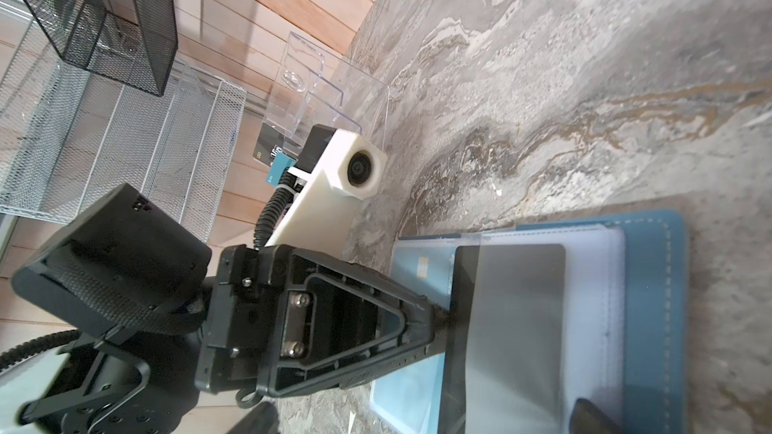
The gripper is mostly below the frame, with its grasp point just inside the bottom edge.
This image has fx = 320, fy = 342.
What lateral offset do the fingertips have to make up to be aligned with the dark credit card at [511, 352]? That's 34mm to the right.
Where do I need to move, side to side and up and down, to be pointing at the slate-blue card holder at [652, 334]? Move 63mm to the right and 28mm up.
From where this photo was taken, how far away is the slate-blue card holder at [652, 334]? That's 84mm.
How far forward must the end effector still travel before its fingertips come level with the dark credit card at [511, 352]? The dark credit card at [511, 352] is 23mm ahead.
